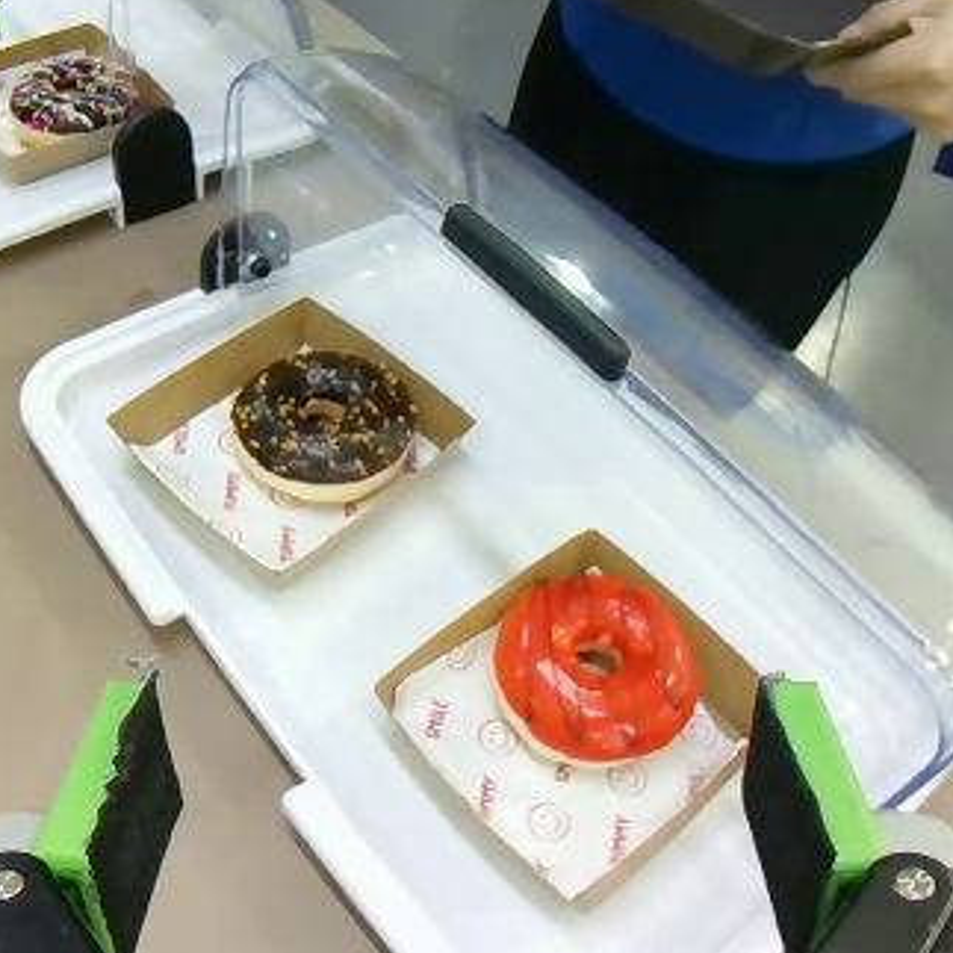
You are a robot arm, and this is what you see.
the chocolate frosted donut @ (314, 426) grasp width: 3.6 inches
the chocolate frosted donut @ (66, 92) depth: 27.6 inches
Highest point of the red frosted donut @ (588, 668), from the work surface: 1.8 inches
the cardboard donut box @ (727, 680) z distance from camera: 18.3 inches
